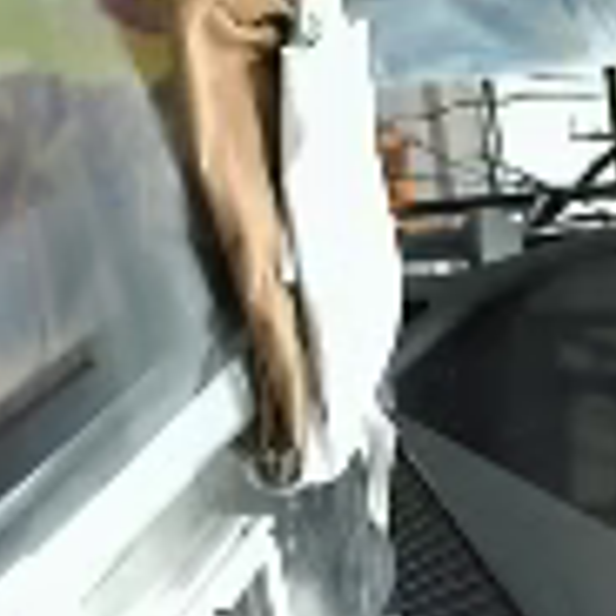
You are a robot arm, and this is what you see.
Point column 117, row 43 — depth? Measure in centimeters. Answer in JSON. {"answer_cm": 88.3}
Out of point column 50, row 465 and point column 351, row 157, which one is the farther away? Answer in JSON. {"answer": "point column 351, row 157"}
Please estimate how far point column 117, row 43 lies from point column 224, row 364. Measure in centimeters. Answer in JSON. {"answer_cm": 22.5}
